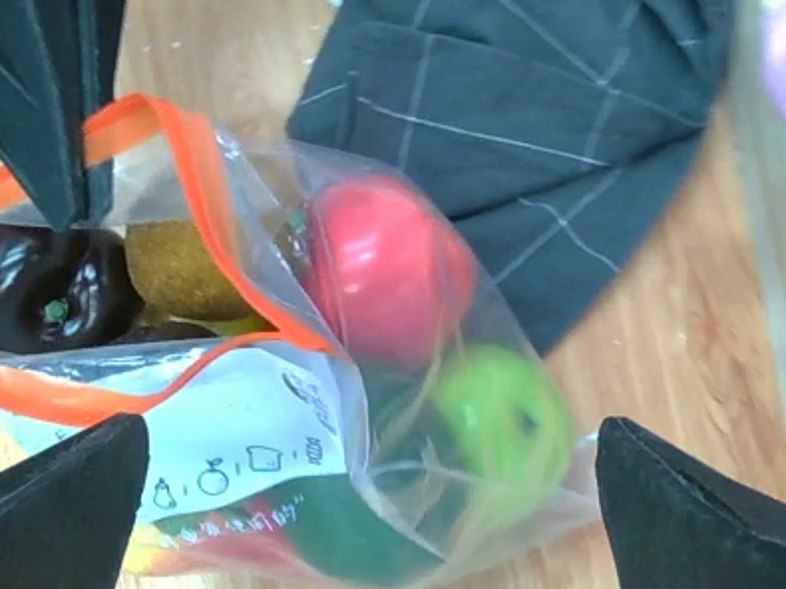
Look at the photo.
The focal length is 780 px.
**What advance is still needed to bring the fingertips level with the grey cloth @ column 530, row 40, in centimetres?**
25.7 cm

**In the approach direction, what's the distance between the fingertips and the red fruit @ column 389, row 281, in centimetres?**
11.2 cm

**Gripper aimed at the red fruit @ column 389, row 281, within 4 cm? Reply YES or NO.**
NO

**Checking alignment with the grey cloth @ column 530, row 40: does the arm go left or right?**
right

